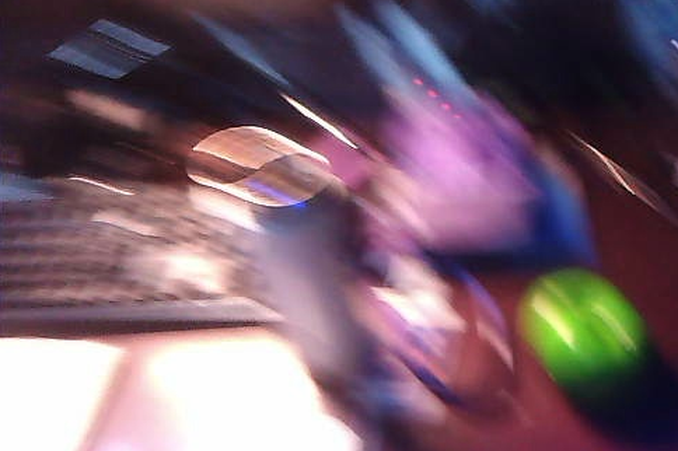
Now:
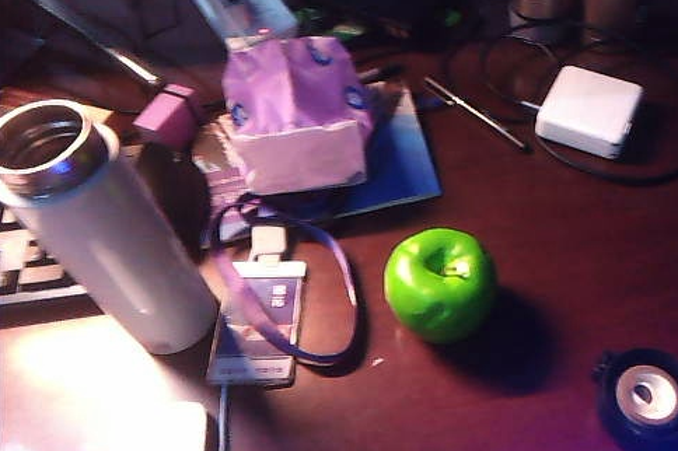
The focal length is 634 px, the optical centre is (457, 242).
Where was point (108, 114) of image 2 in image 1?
hidden
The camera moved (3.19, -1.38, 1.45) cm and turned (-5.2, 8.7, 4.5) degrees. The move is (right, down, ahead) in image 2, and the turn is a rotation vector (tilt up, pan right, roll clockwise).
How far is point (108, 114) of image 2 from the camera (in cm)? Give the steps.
In image 1: hidden, so can't triangulate
Estimated depth ≈ 61.8 cm
